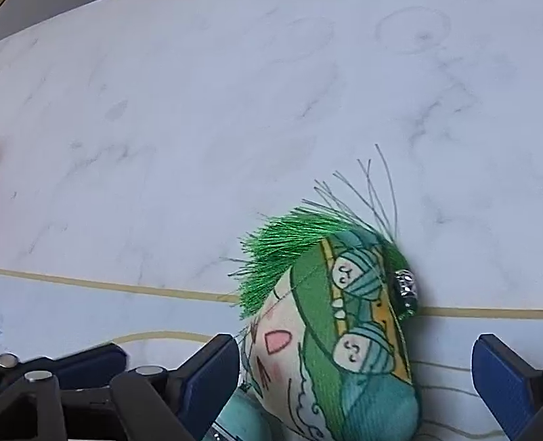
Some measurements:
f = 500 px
Question: What distance is the surface at (289, 388) from the camera at?
Answer: 0.159 m.

Question: If I'm looking through this camera, how far away is the surface at (407, 204)?
Answer: 0.217 m.

Question: Depth of the surface at (370, 91) from the viewer?
Answer: 0.261 m.

Question: Please tell me the depth of the surface at (421, 319) as seen from the camera.
Answer: 0.188 m.

Question: How far back from the lens is the surface at (470, 271)?
Answer: 0.189 m.

Question: Which one is more distant from the lens: the surface at (275, 139) or the surface at (56, 177)?
Answer: The surface at (56, 177).

Question: Give me the direct distance from the surface at (370, 91) to the surface at (275, 139).
Answer: 0.057 m.

Question: Please give distance of the surface at (470, 271) from the surface at (421, 319).
Answer: 0.028 m.

